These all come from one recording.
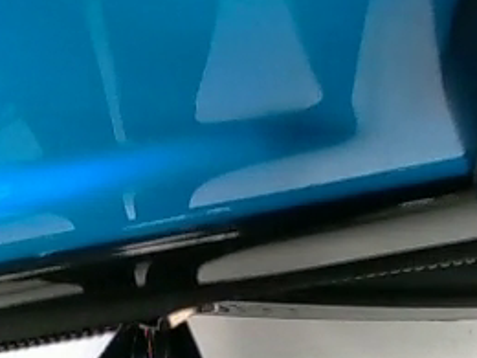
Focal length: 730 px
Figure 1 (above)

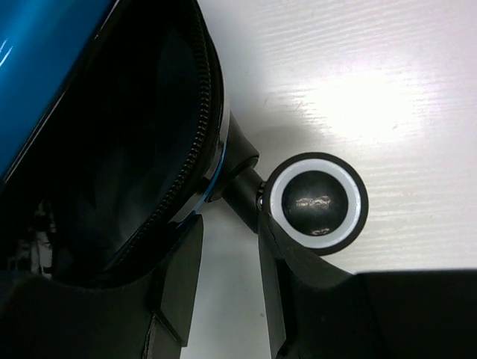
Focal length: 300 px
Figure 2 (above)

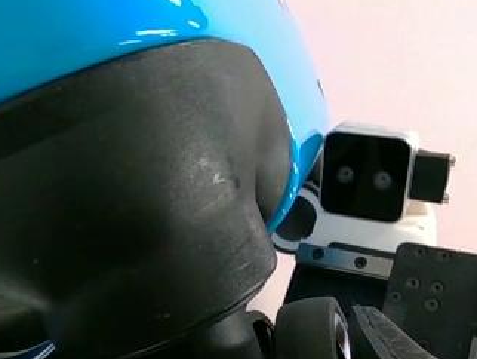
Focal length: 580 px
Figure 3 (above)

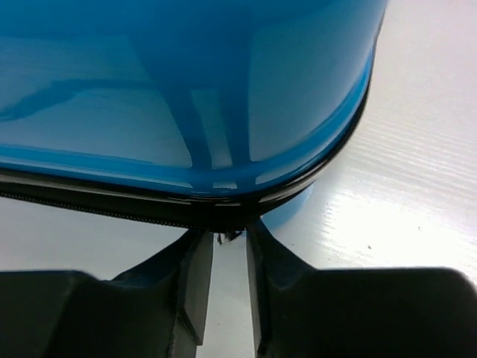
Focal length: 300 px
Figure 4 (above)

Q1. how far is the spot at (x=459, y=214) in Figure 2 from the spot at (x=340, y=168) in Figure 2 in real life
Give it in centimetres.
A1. 9.5 cm

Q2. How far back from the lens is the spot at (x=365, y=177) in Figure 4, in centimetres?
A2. 23.1 cm

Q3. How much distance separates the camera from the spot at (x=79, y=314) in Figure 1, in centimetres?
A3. 11.6 cm

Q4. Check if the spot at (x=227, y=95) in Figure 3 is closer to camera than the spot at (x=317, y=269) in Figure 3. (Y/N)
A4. Y

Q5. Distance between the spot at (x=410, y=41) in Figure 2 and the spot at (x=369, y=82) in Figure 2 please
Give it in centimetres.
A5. 3.6 cm

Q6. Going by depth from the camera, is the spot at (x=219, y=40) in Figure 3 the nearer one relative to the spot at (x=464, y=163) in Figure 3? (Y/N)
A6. Y

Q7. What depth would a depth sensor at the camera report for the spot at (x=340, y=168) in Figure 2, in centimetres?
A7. 15.2 cm

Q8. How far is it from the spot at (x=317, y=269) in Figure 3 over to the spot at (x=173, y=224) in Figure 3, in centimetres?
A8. 18.8 cm

